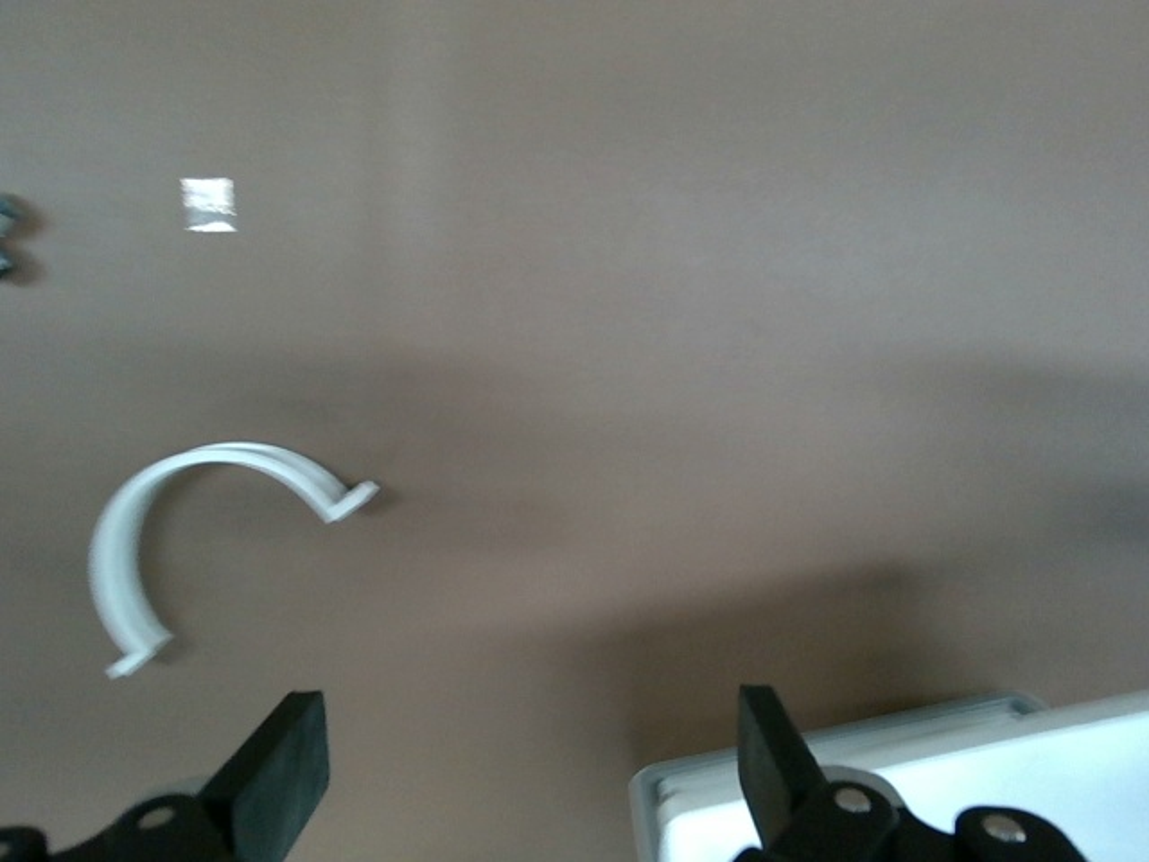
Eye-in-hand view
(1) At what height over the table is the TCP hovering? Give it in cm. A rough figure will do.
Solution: about 28 cm
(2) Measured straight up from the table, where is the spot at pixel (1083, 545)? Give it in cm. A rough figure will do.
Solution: about 0 cm
